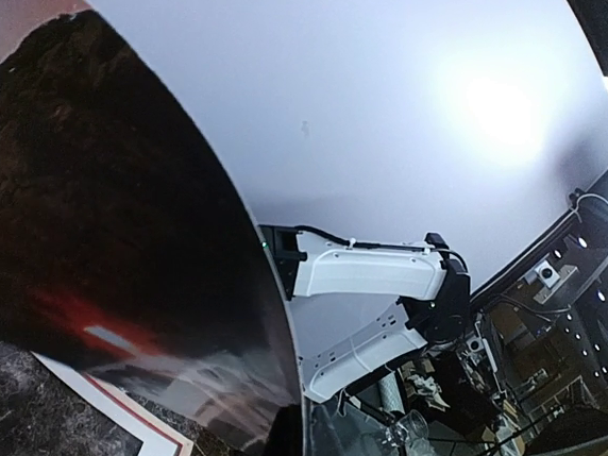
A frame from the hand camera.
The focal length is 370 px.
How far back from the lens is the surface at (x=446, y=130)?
59.9cm
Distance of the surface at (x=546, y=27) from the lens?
52.1cm
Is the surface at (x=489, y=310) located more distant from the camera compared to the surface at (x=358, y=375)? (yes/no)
yes
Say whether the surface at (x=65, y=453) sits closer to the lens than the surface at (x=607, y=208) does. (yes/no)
yes
